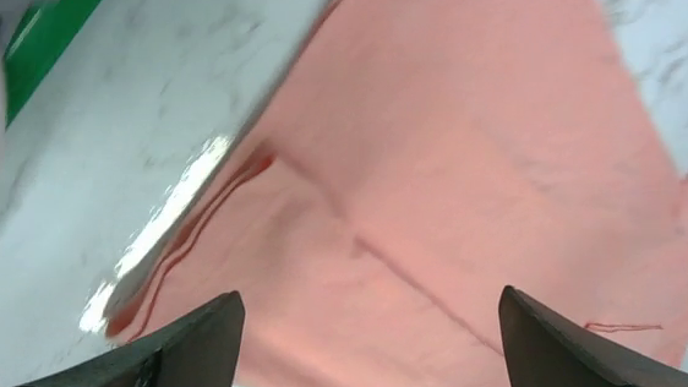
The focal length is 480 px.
What's the remaining forward stroke to the green crate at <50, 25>? Say it as you would aloud.
Answer: forty-six millimetres
Gripper pointing at the cloth at <456, 146> with under 50 millimetres of offset from its axis?
Answer: no
How far ahead, along the approach direction, is the cloth at <456, 146> from the gripper fingers? Say it as you would aloud.
Answer: one hundred fifty-six millimetres
gripper to the green crate: go left or go right?
Answer: left
